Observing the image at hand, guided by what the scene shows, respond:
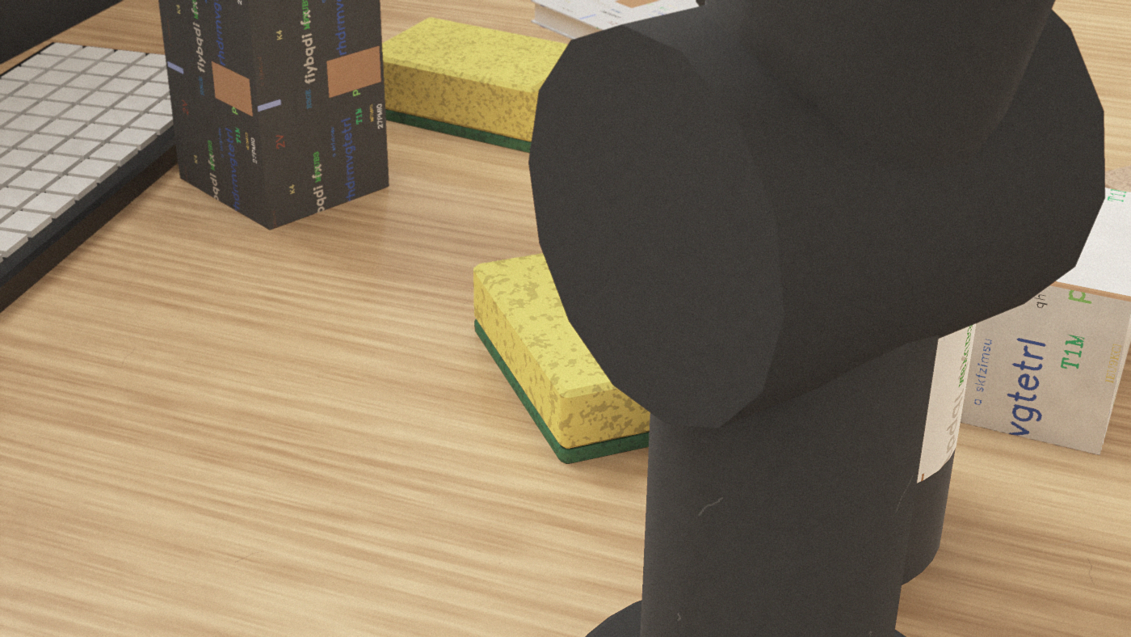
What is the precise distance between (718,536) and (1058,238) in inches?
3.78

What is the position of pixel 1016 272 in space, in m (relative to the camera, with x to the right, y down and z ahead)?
(0.092, -0.009, 0.323)

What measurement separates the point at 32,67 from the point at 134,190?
153 mm

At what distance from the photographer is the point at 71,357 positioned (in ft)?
2.02

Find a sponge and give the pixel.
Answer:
(467, 81)

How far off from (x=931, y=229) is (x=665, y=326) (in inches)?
2.16

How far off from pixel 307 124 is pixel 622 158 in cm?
41.8

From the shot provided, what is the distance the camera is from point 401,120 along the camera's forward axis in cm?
81.8

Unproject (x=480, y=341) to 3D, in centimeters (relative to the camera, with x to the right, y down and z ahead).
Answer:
(-3.4, 0.9, 63.1)

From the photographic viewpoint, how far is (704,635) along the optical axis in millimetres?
363

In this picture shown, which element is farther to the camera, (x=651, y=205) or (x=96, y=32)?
(x=96, y=32)

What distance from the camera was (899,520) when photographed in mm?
353

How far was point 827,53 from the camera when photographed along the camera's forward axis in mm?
279

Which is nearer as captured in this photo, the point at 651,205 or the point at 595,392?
the point at 651,205

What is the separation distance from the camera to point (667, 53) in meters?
0.29

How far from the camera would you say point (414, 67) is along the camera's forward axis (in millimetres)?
799

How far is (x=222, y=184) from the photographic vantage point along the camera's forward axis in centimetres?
72.9

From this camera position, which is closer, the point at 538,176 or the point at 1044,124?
the point at 1044,124
